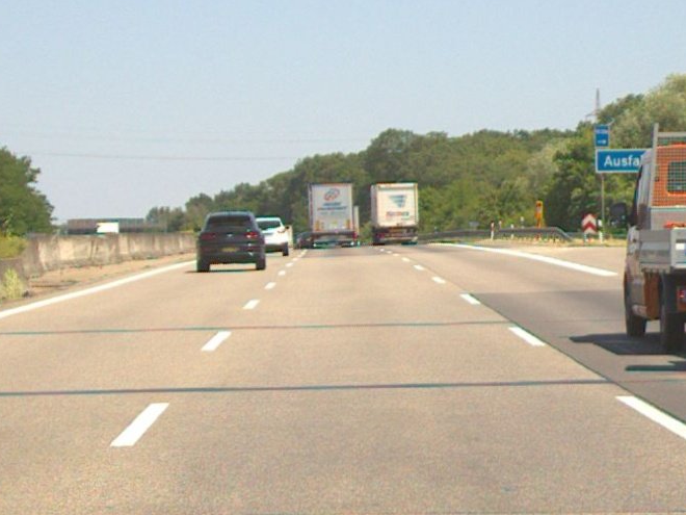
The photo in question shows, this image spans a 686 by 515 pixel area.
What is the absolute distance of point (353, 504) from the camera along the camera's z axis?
18.7 meters

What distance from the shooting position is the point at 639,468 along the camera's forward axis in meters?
21.0

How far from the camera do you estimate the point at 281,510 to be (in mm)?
18144

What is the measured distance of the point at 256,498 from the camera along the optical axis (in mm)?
18995

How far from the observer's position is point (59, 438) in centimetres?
2470
